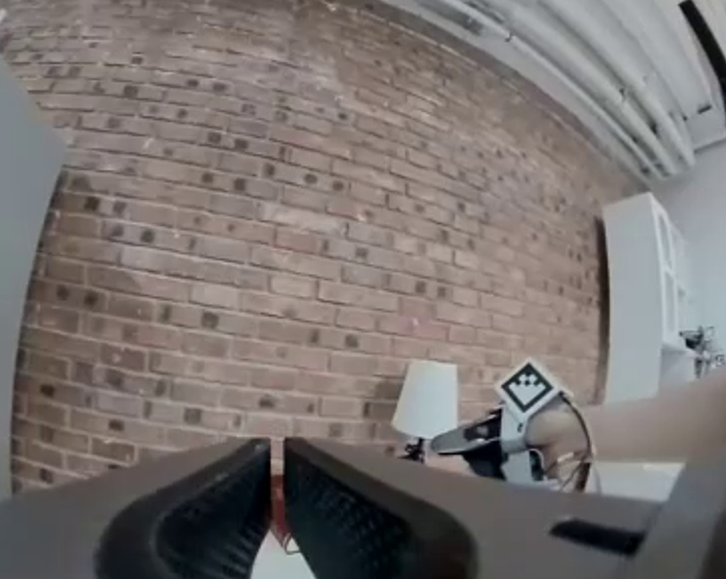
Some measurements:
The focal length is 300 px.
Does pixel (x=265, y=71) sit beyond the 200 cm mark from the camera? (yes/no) No
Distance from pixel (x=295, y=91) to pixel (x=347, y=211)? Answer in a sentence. Measured point to point, pixel (x=347, y=211) and pixel (x=295, y=91) are 40.6 cm apart.
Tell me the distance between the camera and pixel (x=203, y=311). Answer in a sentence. Judging by eye, pixel (x=203, y=311) is 62.8 cm from the camera.
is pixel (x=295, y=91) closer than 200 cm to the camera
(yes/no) Yes
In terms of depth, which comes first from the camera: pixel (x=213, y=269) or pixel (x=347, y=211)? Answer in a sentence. Comparing how far pixel (x=213, y=269) and pixel (x=347, y=211) are from the camera, the nearer is pixel (x=213, y=269).
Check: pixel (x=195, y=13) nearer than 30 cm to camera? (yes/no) No
